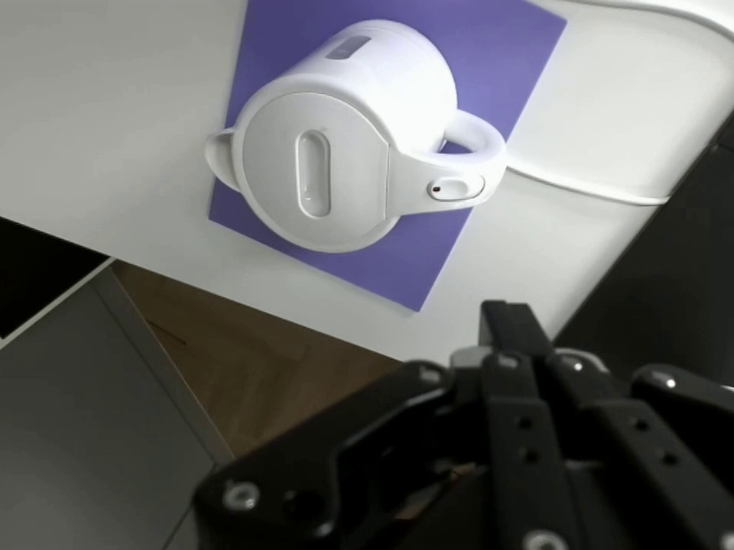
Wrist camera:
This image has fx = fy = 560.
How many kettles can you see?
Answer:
Just one
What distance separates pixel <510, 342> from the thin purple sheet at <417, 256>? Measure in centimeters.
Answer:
45.2 centimetres
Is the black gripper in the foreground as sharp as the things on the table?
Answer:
No, the gripper looks a bit blurry compared with the things on the table.
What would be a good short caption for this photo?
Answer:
White kettle on a purple mat
